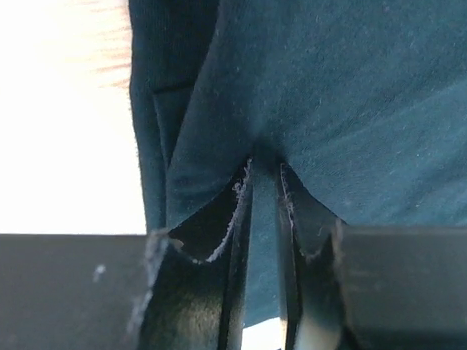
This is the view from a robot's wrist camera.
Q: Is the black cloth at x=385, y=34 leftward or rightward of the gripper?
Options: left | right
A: right
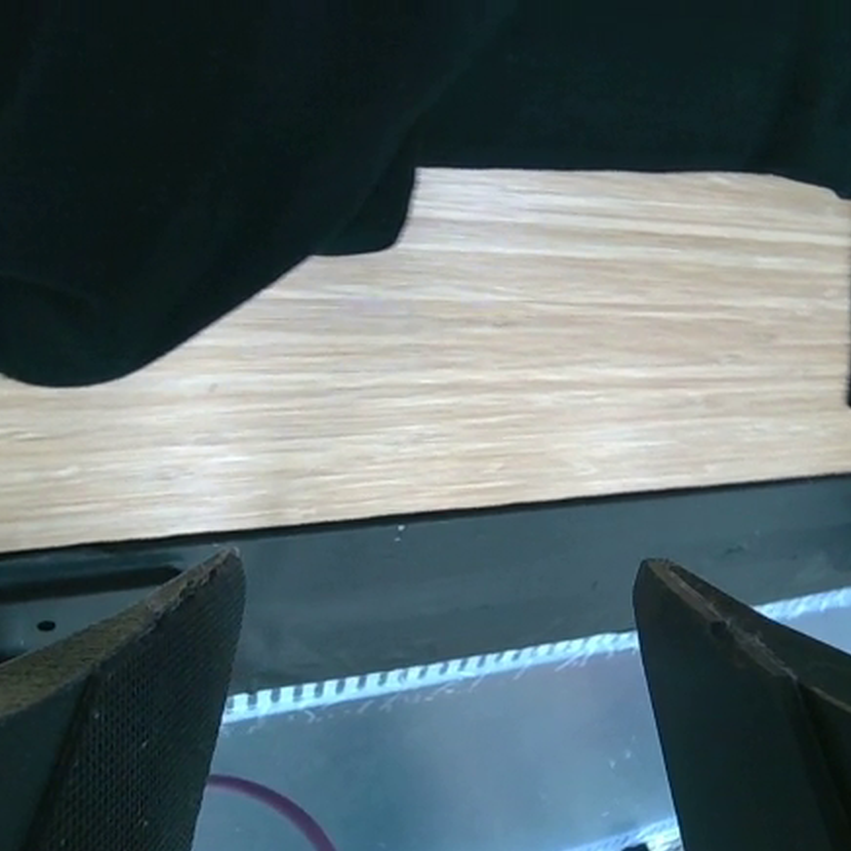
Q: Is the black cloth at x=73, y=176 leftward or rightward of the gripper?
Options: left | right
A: left
